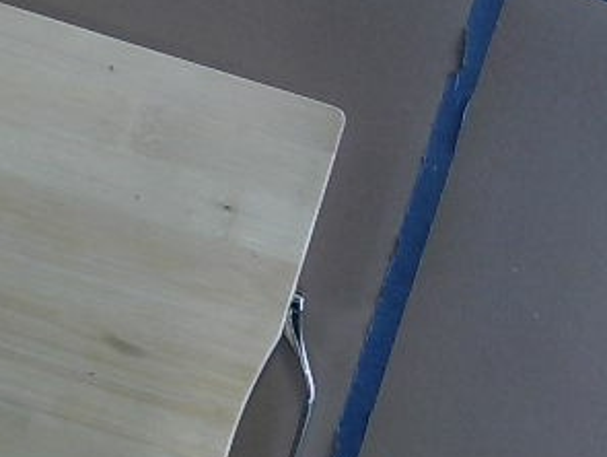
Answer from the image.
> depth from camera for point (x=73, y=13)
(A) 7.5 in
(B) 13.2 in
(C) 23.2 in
B
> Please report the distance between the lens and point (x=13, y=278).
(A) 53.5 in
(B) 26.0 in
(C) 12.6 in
C
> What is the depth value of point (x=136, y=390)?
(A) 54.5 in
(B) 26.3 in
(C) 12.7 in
C
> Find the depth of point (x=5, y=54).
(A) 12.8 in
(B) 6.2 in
A
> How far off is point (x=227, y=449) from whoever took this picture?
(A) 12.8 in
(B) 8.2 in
A
